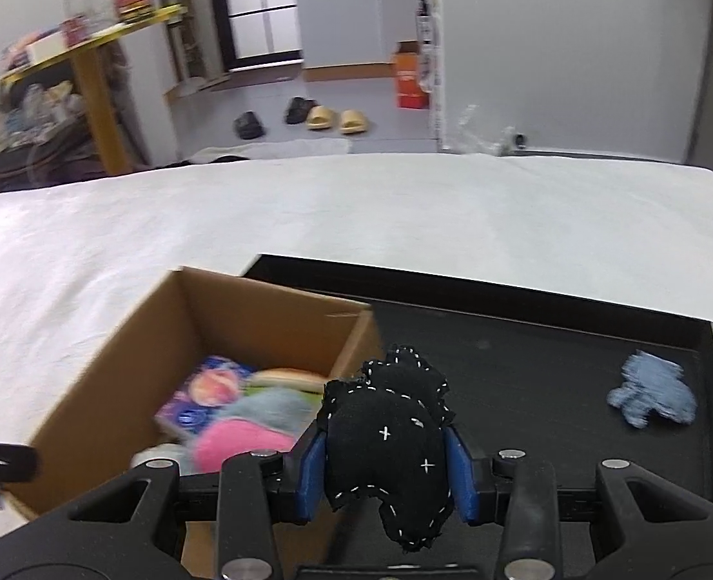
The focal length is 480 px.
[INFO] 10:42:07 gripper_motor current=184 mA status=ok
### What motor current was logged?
184 mA

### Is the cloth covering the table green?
No, it's white.

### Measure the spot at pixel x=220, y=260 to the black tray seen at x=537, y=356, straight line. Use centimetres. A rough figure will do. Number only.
34

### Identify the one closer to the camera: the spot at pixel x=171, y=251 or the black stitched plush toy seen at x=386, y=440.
black stitched plush toy seen at x=386, y=440

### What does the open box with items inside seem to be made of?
It seems to be made of cardboard.

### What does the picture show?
A gripper holds a black stitched fabric object near an open box of soft items and a black tray, with a room in the background.

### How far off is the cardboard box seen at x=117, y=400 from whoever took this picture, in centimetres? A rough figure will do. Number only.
27

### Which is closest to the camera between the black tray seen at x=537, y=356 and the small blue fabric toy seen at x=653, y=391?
small blue fabric toy

